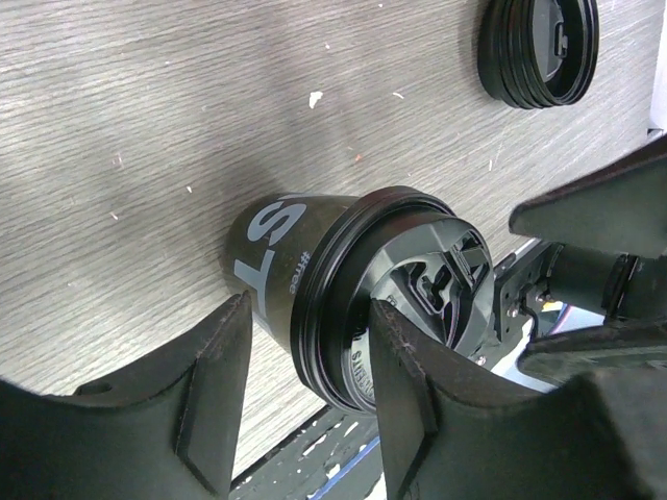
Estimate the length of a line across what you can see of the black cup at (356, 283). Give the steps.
Real span ≈ 7.6 cm
Endpoints: (279, 343), (450, 211)
Apparent span = √((450 − 279)² + (343 − 211)²) = 216 px
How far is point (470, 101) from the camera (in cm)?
32.0
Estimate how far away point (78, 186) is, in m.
0.176
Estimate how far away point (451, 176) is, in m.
0.328
